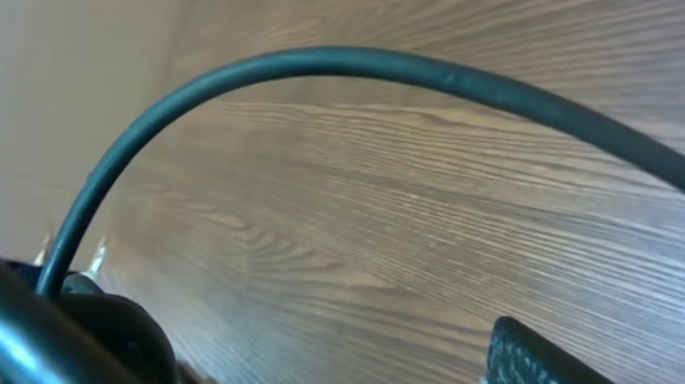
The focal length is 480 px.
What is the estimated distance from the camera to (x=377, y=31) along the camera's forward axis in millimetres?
525

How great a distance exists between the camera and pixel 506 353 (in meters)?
0.090

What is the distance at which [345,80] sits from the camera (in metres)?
0.542

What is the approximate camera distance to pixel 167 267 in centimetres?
72.4

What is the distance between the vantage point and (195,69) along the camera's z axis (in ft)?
2.795

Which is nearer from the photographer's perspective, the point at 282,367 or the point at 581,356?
the point at 581,356

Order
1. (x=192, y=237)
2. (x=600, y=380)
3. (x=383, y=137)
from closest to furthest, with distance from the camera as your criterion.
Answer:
1. (x=600, y=380)
2. (x=383, y=137)
3. (x=192, y=237)

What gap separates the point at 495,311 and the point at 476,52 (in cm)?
22.2

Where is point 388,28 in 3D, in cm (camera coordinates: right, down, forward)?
(4.9, -17.8, 51.5)

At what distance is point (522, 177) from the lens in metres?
0.367

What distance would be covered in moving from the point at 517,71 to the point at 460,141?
0.073m

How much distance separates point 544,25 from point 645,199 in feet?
0.528

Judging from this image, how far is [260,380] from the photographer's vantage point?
0.508m

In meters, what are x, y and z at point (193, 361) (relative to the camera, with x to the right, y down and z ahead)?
(-0.188, 0.213, 0.605)

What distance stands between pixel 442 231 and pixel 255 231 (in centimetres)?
26.4

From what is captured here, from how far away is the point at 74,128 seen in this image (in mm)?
864

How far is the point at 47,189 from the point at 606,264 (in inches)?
35.15

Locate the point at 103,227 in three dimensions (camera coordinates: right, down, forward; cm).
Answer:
(-47.6, 7.0, 92.9)

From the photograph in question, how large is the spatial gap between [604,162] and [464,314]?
14.5 centimetres

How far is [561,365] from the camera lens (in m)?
0.074

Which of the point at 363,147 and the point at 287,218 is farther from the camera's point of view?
the point at 287,218

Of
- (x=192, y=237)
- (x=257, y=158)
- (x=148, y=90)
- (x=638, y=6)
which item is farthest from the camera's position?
(x=148, y=90)

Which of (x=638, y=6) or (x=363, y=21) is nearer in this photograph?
(x=638, y=6)
